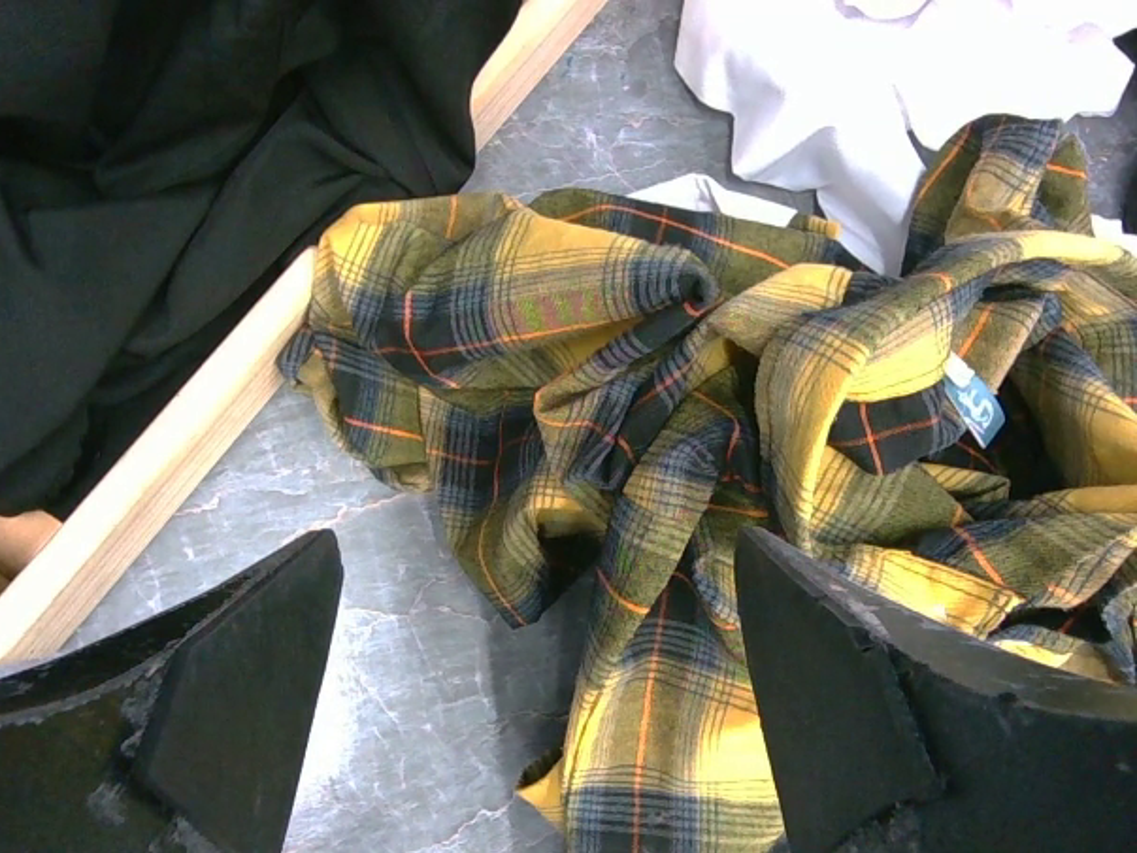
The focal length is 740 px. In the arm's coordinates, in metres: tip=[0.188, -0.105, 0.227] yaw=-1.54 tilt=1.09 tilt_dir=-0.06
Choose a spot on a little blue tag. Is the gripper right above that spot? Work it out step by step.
Little blue tag: pixel (973, 402)
Going straight down, the gripper lands at: (468, 577)
Error right in the image ≈ 0.174 m
Error up in the image ≈ 0.057 m
Image right, in the arm's axes = (cos(yaw), sin(yaw)) = (cos(-1.54), sin(-1.54)) = (0.031, -1.000)
Image up, in the arm's axes = (-sin(yaw), cos(yaw)) = (1.000, 0.031)
Move = error right × image right + error up × image up = 0.174 × (0.031, -1.000) + 0.057 × (1.000, 0.031) = (0.062, -0.172) m
Goal = tip + move = (0.188, -0.105) + (0.062, -0.172) = (0.250, -0.277) m
Distance to move = √(0.062² + (-0.172)²) = 0.183 m
Lined up (within 0.02 m)? 0.183 ≥ 0.02, so no
